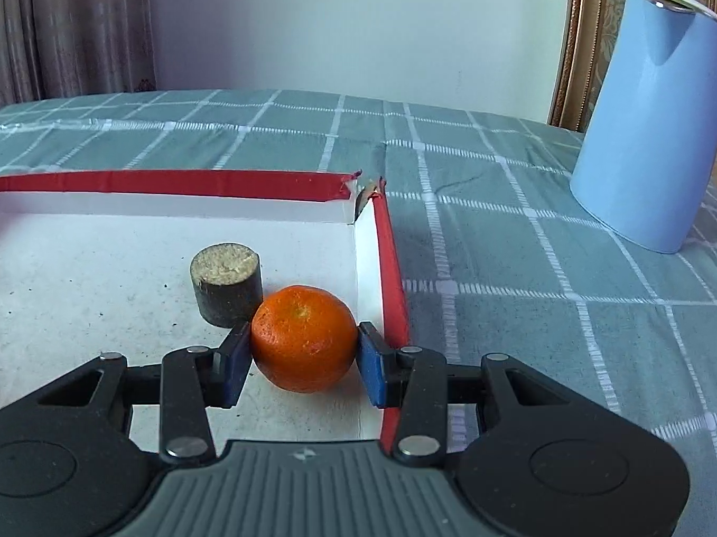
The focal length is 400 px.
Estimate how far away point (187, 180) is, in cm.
25.4
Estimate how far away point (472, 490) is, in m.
0.044
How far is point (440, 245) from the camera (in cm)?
24.8
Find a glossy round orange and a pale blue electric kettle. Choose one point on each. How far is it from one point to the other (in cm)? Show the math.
Glossy round orange: at (303, 328), depth: about 12.1 cm
Pale blue electric kettle: at (632, 152), depth: about 24.6 cm
Difference across the image: about 30.0 cm
Depth difference = 24.6 - 12.1 = 12.5 cm
Total distance = sqrt(difference across the image^2 + depth difference^2) = sqrt(30.0^2 + 12.5^2) = 32.5 cm
